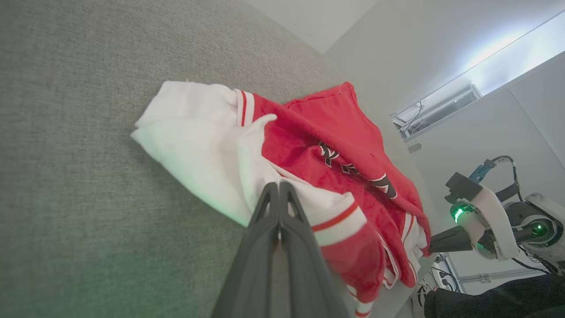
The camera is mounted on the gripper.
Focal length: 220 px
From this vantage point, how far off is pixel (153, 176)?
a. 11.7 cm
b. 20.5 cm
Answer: a
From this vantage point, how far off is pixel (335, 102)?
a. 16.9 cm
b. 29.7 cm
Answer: b
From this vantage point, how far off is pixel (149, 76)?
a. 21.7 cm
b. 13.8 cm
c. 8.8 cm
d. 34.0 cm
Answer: b
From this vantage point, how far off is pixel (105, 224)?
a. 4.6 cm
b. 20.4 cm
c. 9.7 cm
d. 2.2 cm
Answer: c
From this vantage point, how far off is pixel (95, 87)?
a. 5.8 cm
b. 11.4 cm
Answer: b
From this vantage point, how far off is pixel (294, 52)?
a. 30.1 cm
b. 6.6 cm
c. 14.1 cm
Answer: a
